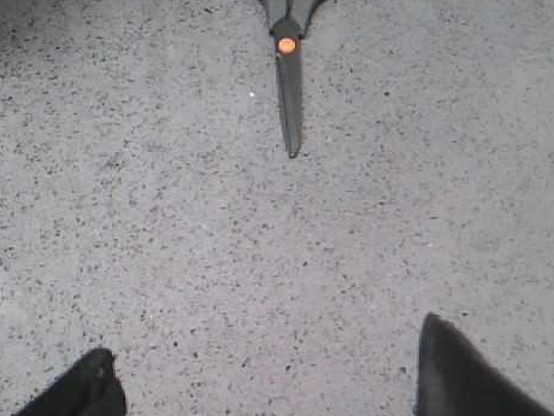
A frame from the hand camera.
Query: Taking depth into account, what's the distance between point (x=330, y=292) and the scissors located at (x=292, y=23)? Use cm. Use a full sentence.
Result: The actual distance between point (x=330, y=292) and the scissors located at (x=292, y=23) is close to 18.2 cm.
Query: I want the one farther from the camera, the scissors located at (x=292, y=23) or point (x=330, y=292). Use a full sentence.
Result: Ranking the scissors located at (x=292, y=23) and point (x=330, y=292) by depth, the farther comes out as the scissors located at (x=292, y=23).
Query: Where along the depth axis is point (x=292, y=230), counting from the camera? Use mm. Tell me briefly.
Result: Looking through the camera, point (x=292, y=230) is about 305 mm away.
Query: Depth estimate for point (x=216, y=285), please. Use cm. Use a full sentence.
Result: Seen from the camera, point (x=216, y=285) lies at a depth of 28.2 cm.
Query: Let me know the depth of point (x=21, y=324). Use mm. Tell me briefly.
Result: From the lens, point (x=21, y=324) is about 259 mm away.
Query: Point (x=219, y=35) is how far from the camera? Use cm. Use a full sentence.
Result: In this image, the depth of point (x=219, y=35) is roughly 37.6 cm.
